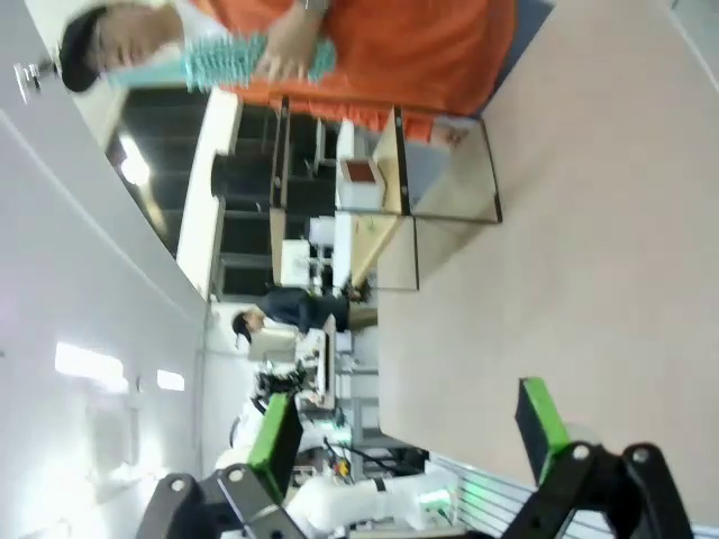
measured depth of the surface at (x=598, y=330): 37.1 cm
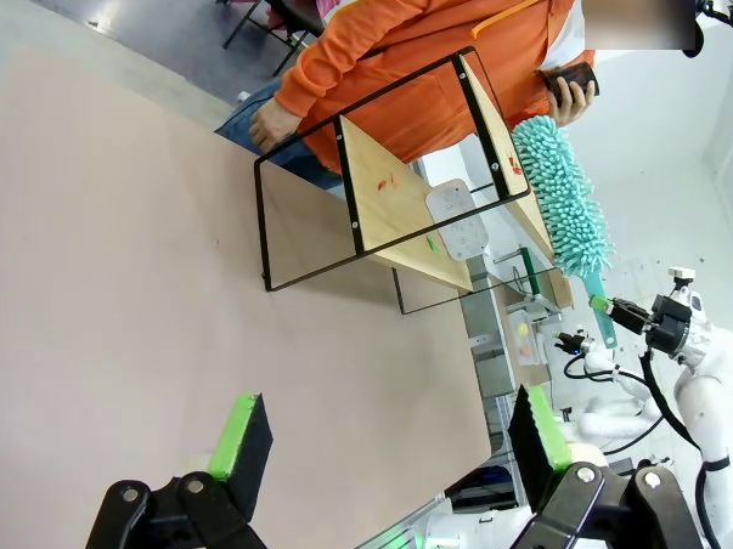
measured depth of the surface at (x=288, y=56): 227.7 cm
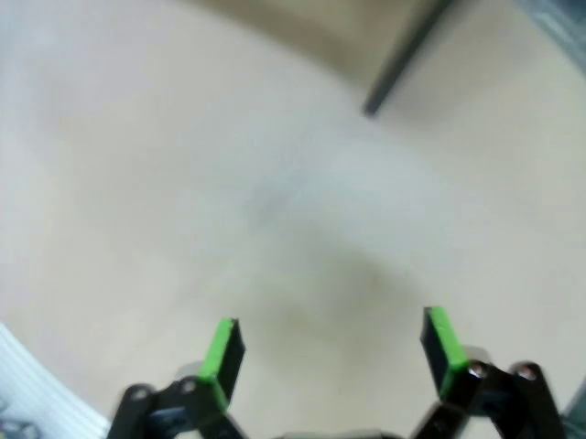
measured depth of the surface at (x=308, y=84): 23.2 cm
